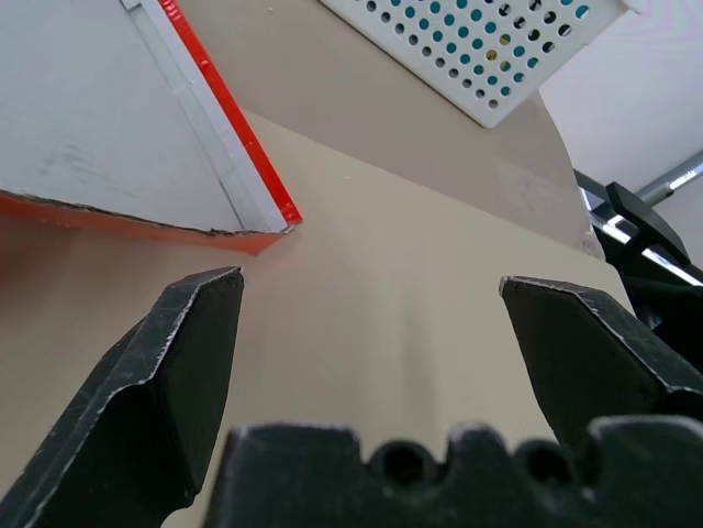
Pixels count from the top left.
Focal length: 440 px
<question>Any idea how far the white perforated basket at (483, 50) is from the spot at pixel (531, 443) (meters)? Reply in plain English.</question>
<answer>distance from the white perforated basket at (483, 50) to the spot at pixel (531, 443) is roughly 0.328 meters</answer>
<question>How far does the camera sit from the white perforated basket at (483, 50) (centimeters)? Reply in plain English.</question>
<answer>The z-distance from the camera to the white perforated basket at (483, 50) is 32.0 centimeters.</answer>
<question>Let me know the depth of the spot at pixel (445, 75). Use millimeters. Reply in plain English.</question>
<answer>The camera is separated from the spot at pixel (445, 75) by 333 millimeters.</answer>
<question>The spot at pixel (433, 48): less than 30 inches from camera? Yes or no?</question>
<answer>Yes</answer>
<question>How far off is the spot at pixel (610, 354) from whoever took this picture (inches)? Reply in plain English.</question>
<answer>Measured from the camera, the spot at pixel (610, 354) is 2.7 inches away.</answer>
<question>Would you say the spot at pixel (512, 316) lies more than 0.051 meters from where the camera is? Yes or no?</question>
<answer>Yes</answer>
